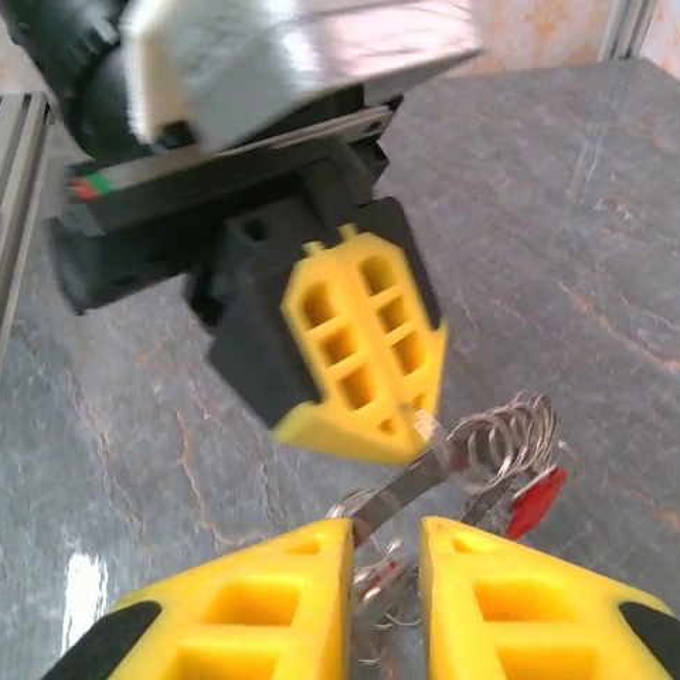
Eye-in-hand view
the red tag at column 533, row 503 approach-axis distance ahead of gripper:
0.09 m.
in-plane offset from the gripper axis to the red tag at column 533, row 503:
Right by 0.05 m, down by 0.07 m.
